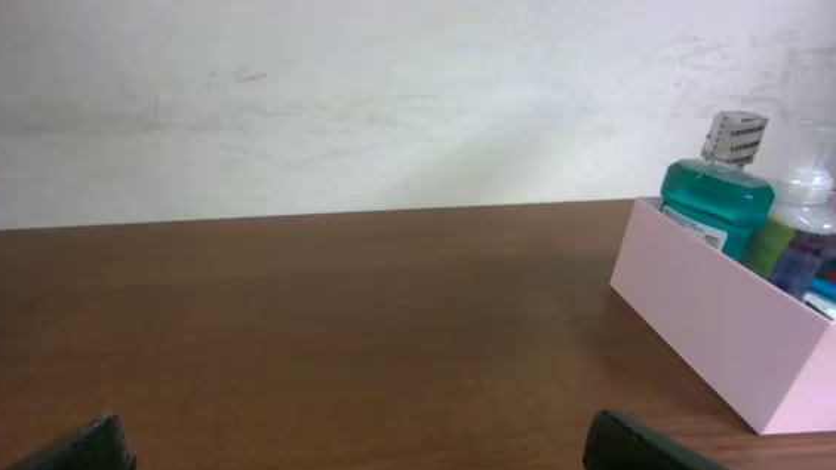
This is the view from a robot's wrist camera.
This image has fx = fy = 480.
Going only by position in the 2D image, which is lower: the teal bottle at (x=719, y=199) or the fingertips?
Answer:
The fingertips.
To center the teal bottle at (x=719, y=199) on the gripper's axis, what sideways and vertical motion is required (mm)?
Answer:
Right by 265mm; down by 38mm.
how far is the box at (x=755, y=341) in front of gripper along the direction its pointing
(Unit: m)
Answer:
0.190m.
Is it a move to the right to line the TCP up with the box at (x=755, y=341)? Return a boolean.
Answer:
True
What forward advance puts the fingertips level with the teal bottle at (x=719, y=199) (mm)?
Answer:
270mm.
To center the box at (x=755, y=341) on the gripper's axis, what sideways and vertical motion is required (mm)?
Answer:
Right by 258mm; down by 109mm.
